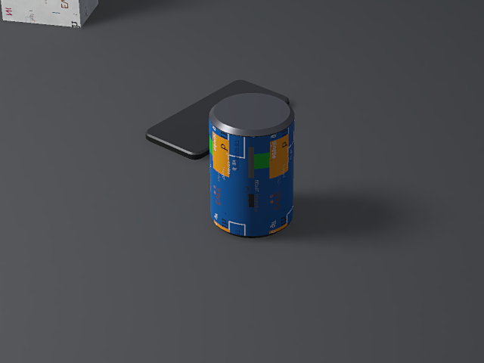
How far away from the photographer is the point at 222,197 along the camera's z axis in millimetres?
1222

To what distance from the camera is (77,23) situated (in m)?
1.601

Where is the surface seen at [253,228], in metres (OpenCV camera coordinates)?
(0.010, 0.041, 1.226)

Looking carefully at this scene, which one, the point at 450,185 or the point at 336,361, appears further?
the point at 450,185

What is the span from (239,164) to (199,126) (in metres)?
0.205

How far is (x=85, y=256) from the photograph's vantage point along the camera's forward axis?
1.214 m

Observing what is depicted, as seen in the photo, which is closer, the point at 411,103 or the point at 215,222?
the point at 215,222

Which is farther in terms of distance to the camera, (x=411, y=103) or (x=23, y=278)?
(x=411, y=103)

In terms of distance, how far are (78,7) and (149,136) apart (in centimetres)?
27.8

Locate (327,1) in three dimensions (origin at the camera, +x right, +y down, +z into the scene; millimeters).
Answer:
(102, -214, 1663)

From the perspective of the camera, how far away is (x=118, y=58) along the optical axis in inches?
60.52

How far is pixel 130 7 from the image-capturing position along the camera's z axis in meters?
1.651

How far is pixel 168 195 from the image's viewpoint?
129.8cm

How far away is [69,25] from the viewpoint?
1604 mm

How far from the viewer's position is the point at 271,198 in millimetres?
1215

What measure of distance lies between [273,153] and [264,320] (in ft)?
0.484

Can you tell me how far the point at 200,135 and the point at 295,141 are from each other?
0.307ft
